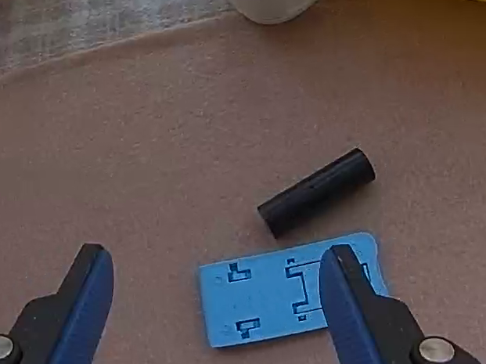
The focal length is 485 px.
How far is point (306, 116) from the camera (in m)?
0.23
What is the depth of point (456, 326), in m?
0.17
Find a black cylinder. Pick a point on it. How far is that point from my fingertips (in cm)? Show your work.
Where the fingertips would meet: pixel (218, 264), depth ≈ 12.9 cm
Black cylinder: pixel (318, 192), depth ≈ 20.0 cm
Ahead = object depth - fingertip depth = 20.0 - 12.9 = 7.1 cm
Right of the fingertips ≈ 4.3 cm
Down from the fingertips ≈ -1.1 cm
Total distance = √(ahead² + right² + down²) = √(7.1² + 4.3² + (-1.1)²) = 8.4 cm
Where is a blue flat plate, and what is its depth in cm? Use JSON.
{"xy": [266, 292], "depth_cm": 19.4}
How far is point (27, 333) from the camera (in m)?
0.08
